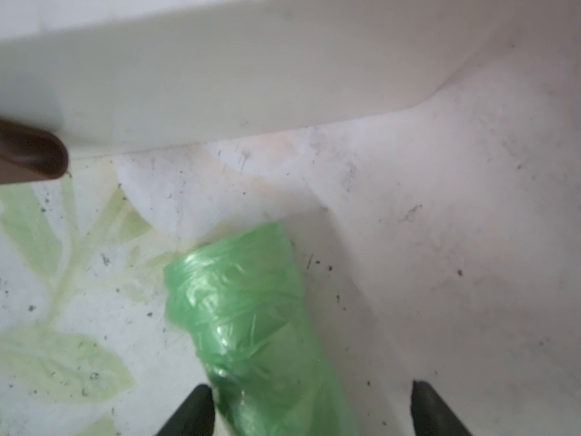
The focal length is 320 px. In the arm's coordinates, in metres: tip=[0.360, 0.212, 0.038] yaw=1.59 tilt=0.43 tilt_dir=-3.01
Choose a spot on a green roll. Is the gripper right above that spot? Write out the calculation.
Green roll: at (253, 312)
Spot straight below the gripper: (313, 396)
Offset right in the image ~ -0.017 m
Offset up in the image ~ 0.024 m
Image right, in the arm's axes = (cos(yaw), sin(yaw)) = (cos(1.59), sin(1.59)) = (-0.019, 1.000)
Image up, in the arm's axes = (-sin(yaw), cos(yaw)) = (-1.000, -0.019)
Move = offset right * image right + offset up * image up = -0.017 * (-0.019, 1.000) + 0.024 * (-1.000, -0.019) = (-0.024, -0.017) m
Target = tip + move = (0.360, 0.212) + (-0.024, -0.017) = (0.336, 0.195) m
Length of the move = sqrt((-0.024)**2 + (-0.017)**2) = 0.029 m
Lined up (within 0.02 m)? 0.029 >= 0.02, so no
